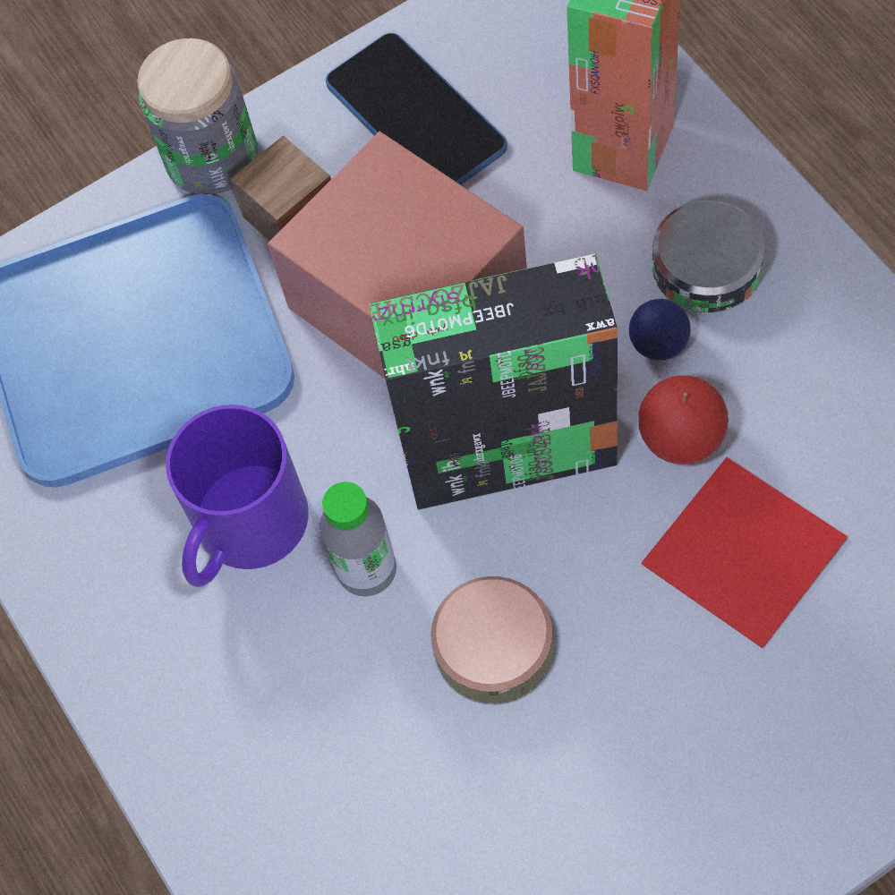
Prompt: How far away does the jar @ (196, 115) sit from the point where this was shot? Answer in feet. A rough figure will do. Format: JSON
Response: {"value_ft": 4}

Prompt: What's the depth of the spot at (707, 343) in this frame? Answer in feet. A rough figure will do. Format: JSON
Response: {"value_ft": 4}

Prompt: Tell me how far into the scene the can @ (492, 639) sits, measured from the camera. Answer in feet. A rough figure will do. Format: JSON
Response: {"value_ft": 4}

Prompt: Say the depth of the box @ (502, 379). Answer in feet. A rough figure will do. Format: JSON
Response: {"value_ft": 4}

Prompt: From where this photo was taken, how far away is the spot at (687, 5)? Answer in feet. A rough figure will do. Format: JSON
Response: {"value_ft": 9}

